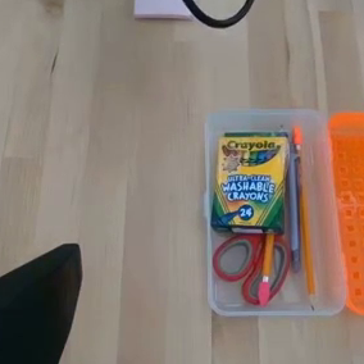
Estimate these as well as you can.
camera range to the spot at pixel (253,203) = 41cm
camera depth of the spot at pixel (21,200) = 45cm
the spot at pixel (168,304) camera range = 42cm
depth diff the spot at pixel (328,40) - the spot at pixel (230,351) = 12cm
Distance (the spot at pixel (328,40), the spot at pixel (230,351)) = 40cm
depth of the spot at pixel (145,331) = 41cm
